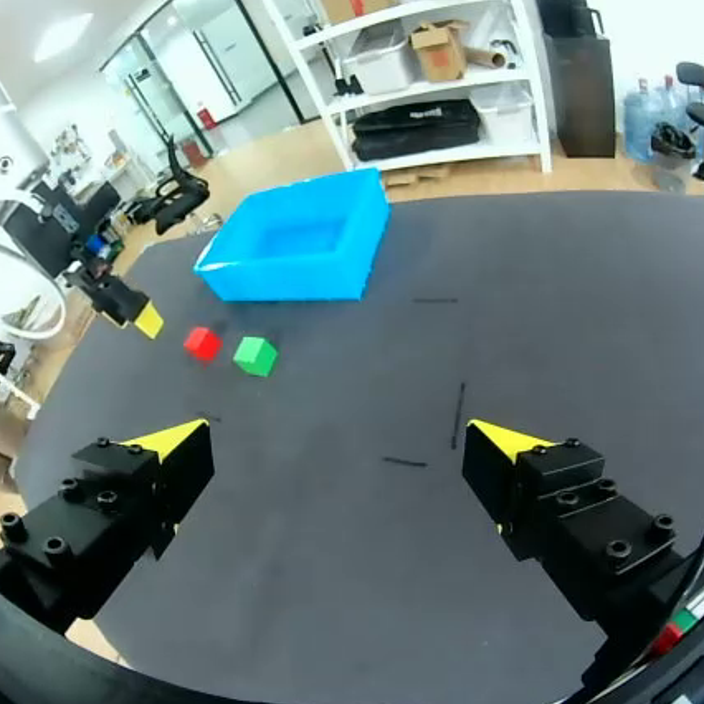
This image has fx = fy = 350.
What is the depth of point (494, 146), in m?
1.564
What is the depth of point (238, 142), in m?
3.851
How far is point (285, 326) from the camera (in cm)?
40.6
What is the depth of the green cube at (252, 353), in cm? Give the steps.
Real span ≈ 4.5 cm
Edge pixels: (238, 346), (275, 365)
Span in the image = √((275 - 238)² + (365 - 346)²) = 42 px
Distance from the camera = focal length · real span / span in the image = 350 · 4.5 / 42 = 37.5 cm
